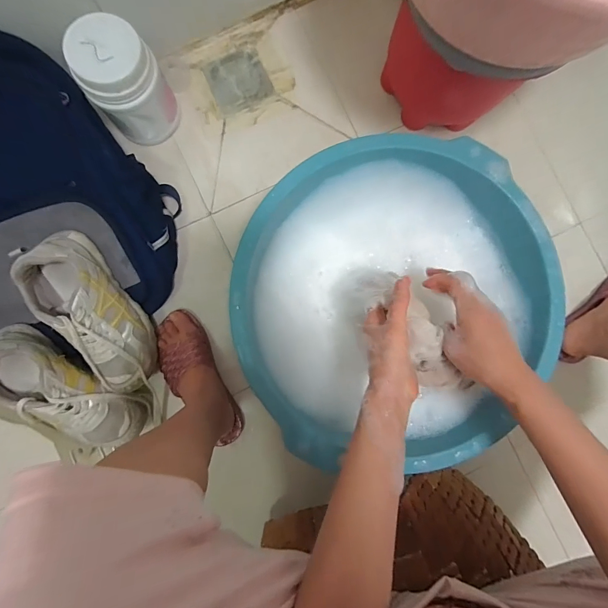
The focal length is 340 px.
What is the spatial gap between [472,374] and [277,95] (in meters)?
0.555

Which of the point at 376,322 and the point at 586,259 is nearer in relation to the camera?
the point at 376,322

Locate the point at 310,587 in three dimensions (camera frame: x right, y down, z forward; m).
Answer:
(0.004, 0.213, 0.266)

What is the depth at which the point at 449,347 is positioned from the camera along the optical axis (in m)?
0.370

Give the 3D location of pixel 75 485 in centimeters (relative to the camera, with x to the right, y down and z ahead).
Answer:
(-12.7, 10.0, 18.9)

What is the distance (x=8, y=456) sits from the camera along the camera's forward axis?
0.646m

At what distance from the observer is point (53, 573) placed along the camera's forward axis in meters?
0.171

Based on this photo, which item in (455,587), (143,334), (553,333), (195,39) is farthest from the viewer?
(195,39)

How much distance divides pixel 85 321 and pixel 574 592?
0.620m

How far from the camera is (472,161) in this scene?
1.353ft

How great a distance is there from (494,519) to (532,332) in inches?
10.08

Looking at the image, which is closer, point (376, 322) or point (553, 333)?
point (376, 322)

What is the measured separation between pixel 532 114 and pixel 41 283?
86.7 centimetres

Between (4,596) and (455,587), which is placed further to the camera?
(455,587)

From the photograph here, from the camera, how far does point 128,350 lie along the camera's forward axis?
494mm

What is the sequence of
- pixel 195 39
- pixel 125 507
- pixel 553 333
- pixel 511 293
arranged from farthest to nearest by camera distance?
pixel 195 39
pixel 511 293
pixel 553 333
pixel 125 507

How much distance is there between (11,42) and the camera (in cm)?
41.5

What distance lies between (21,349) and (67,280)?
0.355 feet

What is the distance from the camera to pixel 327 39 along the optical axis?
585 mm

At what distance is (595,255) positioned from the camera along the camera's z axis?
62.4cm

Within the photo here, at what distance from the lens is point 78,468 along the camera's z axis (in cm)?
19.5

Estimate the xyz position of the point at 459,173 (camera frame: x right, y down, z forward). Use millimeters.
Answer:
(199, -169, 432)

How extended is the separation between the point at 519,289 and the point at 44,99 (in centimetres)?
68.6
